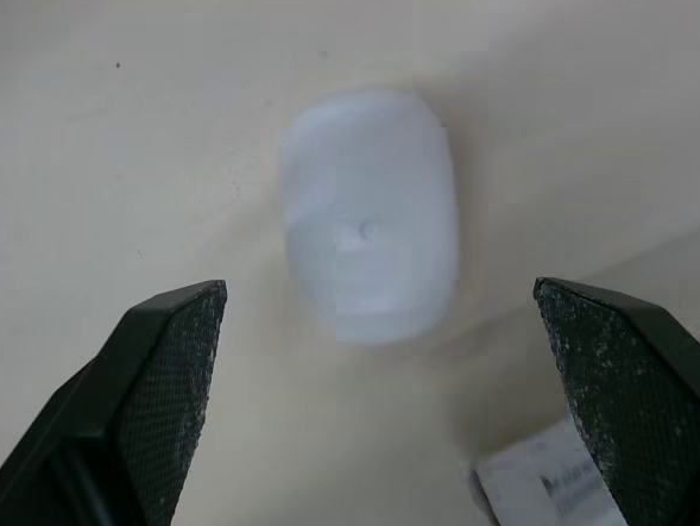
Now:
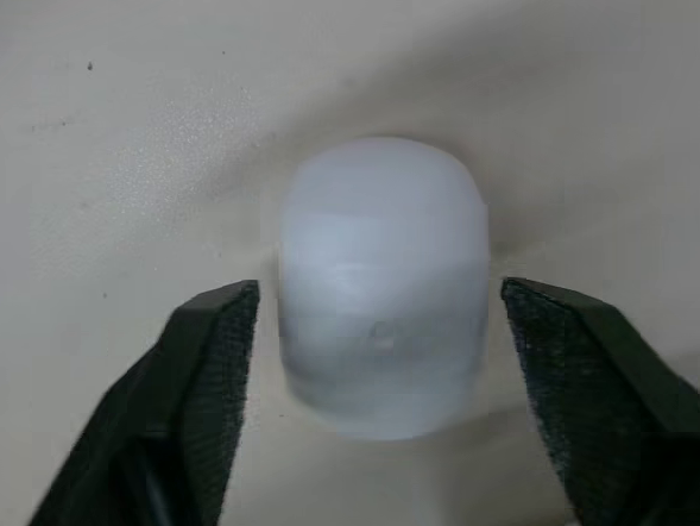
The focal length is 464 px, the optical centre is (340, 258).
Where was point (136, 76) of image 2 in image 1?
[150, 68]
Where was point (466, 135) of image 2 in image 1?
[431, 84]
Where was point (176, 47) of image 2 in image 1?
[182, 40]
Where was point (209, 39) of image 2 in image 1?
[209, 31]
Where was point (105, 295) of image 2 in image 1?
[134, 260]
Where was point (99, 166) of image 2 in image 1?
[123, 147]
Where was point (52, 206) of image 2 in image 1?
[86, 186]
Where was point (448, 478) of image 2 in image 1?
[451, 393]
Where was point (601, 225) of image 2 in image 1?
[558, 149]
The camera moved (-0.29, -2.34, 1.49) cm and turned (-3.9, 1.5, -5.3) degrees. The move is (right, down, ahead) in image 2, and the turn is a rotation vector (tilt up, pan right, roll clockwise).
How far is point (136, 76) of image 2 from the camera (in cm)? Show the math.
Same point in image 1: (150, 68)
Lens distortion: small
Without the rotation = (150, 68) rotated by (3.9, -1.5, 5.3) degrees = (150, 9)
Shift in y = 9 − 76 = -67 px
Pixels from centre = 9 − 258 = -249 px
Depth = (focal length × move down − pixels from centre × move ahead) ÷ shift = (464 × (-2.34) − (-249) × 1.49) ÷ (-67) = (-1085.76 − (-371.01)) ÷ (-67) = -714.75 ÷ (-67) = 10.7 cm
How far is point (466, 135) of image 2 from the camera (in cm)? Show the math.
Same point in image 1: (431, 84)
Lens distortion: small
Without the rotation = (431, 84) rotated by (3.9, -1.5, 5.3) degrees = (438, 57)
Shift in y = 57 − 135 = -78 px
Pixels from centre = 57 − 258 = -201 px
Depth = (focal length × move down − pixels from centre × move ahead) ÷ shift = (464 × (-2.34) − (-201) × 1.49) ÷ (-78) = (-1085.76 − (-299.49)) ÷ (-78) = -786.27 ÷ (-78) = 10.1 cm
